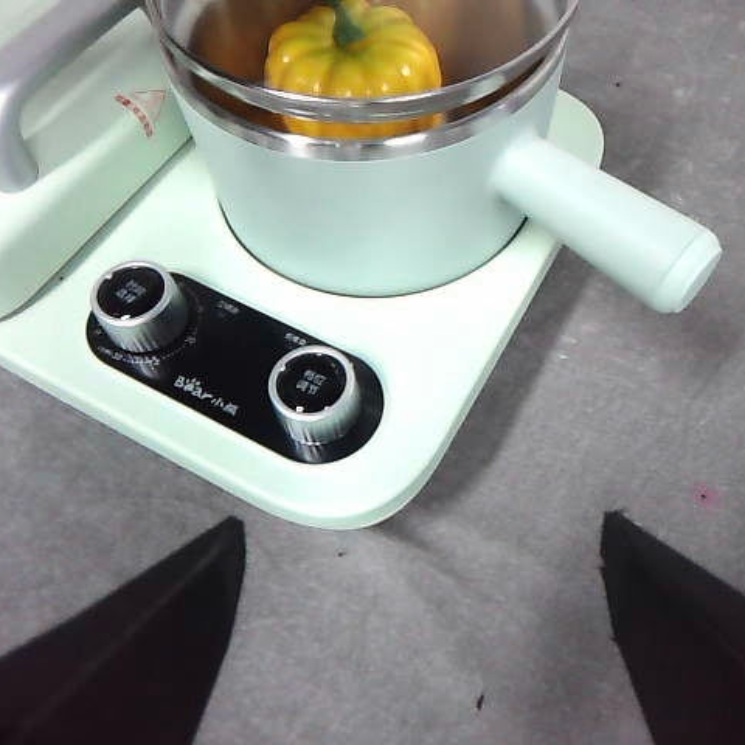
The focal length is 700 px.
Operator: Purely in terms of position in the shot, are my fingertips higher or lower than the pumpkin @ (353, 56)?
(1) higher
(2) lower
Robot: (2)
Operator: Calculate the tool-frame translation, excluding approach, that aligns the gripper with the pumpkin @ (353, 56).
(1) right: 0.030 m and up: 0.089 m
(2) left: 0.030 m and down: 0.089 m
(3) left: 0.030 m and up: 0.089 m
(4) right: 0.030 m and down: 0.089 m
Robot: (3)
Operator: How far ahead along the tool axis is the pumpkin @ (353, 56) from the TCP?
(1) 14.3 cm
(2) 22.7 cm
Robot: (2)
